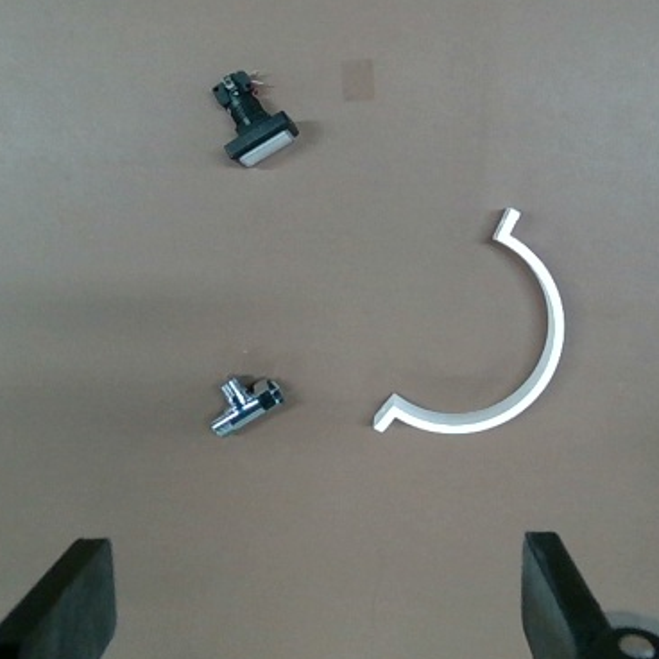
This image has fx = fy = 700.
The white C-shaped strip — how far ahead of the fingertips along the approach axis?
(a) 55.7 cm
(b) 36.8 cm
(b) 36.8 cm
Can you confirm the white C-shaped strip lies to the right of the end effector?
(a) No
(b) Yes
(b) Yes
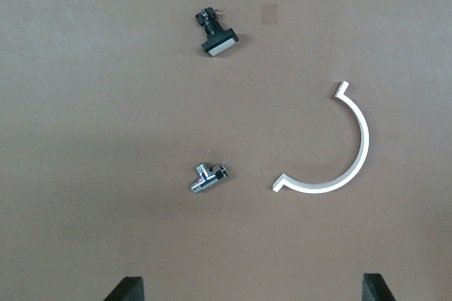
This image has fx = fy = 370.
The white C-shaped strip — how far ahead of the fingertips along the approach axis?
(a) 40.7 cm
(b) 76.8 cm
(c) 145.1 cm
(d) 274.0 cm
(a) 40.7 cm
Can you confirm the white C-shaped strip lies to the right of the end effector?
(a) Yes
(b) No
(a) Yes
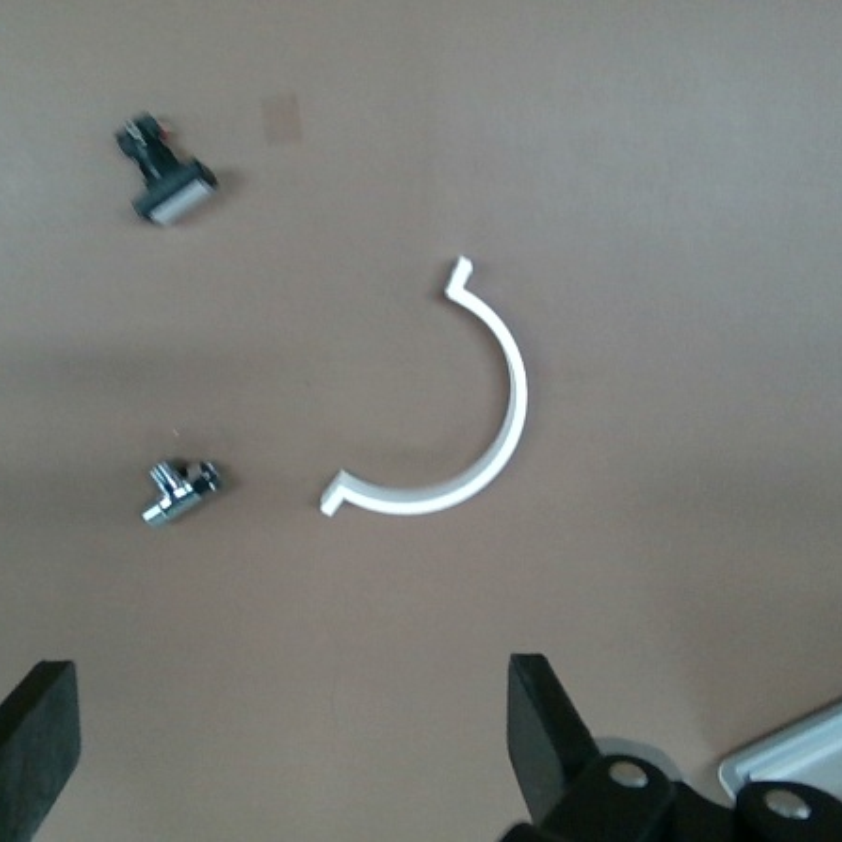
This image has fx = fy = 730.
The white C-shaped strip — how far ahead of the fingertips along the approach axis?
(a) 34.5 cm
(b) 50.1 cm
(a) 34.5 cm
Can you confirm the white C-shaped strip lies to the right of the end effector?
(a) Yes
(b) No
(a) Yes
